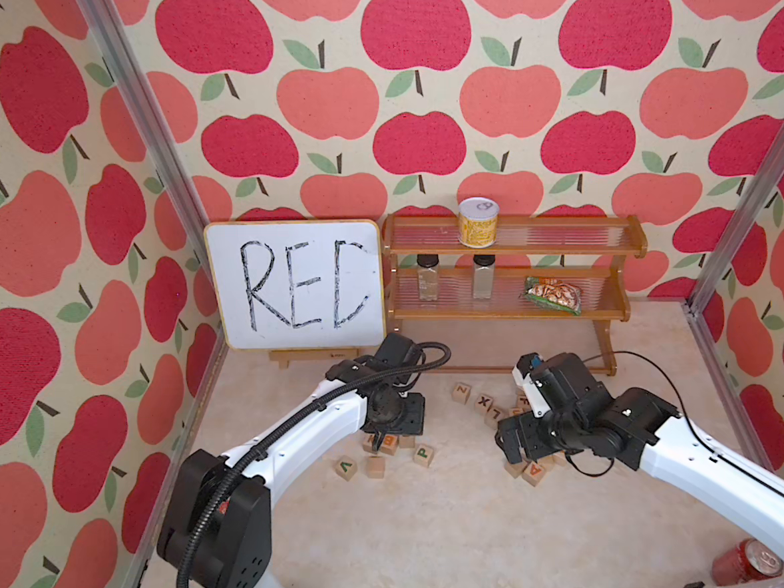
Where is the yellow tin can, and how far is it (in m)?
(478, 219), 0.881 m
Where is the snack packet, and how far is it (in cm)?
(567, 295), 95.3 cm
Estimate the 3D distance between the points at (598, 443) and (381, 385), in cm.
27.1
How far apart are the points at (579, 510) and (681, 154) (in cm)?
73.1
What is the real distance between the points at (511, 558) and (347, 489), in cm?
32.2
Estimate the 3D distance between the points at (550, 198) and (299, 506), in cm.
81.3
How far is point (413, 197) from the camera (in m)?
1.053
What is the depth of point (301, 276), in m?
0.995
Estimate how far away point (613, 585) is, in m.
0.816
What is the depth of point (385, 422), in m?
0.735
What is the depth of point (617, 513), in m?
0.900
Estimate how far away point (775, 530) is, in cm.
44.4
